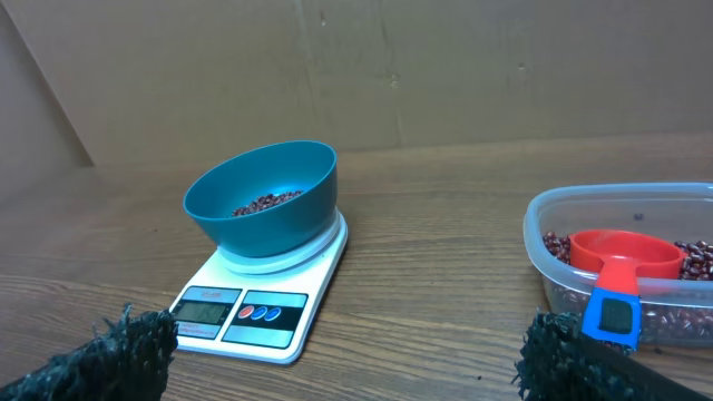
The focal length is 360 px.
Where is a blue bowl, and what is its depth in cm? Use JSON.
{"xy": [291, 166], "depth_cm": 46.4}
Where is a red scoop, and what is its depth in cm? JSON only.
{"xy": [654, 260], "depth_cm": 25.2}
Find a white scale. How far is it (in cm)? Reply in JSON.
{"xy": [246, 304], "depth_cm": 34.4}
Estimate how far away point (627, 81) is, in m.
0.492
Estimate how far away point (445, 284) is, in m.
0.343
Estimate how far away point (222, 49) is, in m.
0.639
